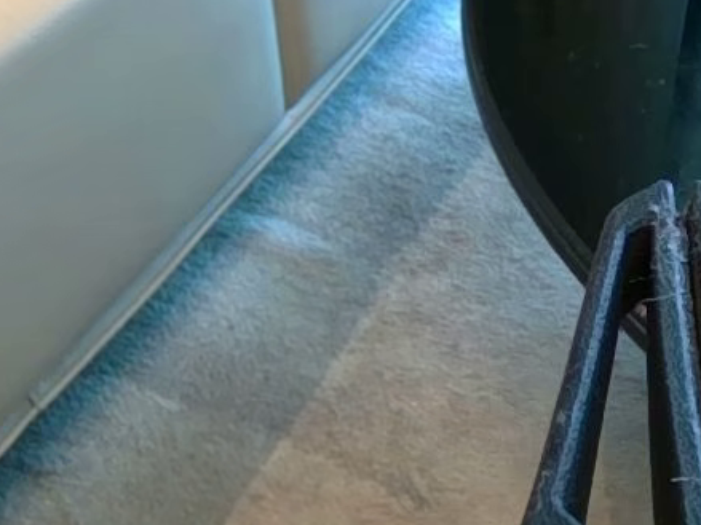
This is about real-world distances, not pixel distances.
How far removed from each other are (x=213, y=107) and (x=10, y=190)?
0.255 m

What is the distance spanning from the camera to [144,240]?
930 millimetres

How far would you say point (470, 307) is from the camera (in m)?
1.075

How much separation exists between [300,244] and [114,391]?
24.7 centimetres

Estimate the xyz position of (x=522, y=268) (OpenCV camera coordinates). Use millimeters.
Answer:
(186, 7, 1098)

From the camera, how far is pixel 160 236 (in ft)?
3.116

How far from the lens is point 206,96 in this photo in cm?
95.0

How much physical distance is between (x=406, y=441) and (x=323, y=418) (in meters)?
0.084

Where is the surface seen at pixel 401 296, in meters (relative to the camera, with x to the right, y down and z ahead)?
(0.058, 0.035, 1.100)

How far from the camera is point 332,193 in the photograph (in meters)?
1.220

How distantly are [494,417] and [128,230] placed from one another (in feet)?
1.184

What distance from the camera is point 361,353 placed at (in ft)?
3.455

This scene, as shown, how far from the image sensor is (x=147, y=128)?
0.880 m

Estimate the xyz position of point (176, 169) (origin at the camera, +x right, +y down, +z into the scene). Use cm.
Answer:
(-14.0, -7.9, 94.3)

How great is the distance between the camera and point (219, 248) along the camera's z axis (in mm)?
1187

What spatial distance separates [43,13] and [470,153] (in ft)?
1.952

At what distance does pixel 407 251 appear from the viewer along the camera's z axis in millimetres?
1141

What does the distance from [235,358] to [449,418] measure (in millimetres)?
225
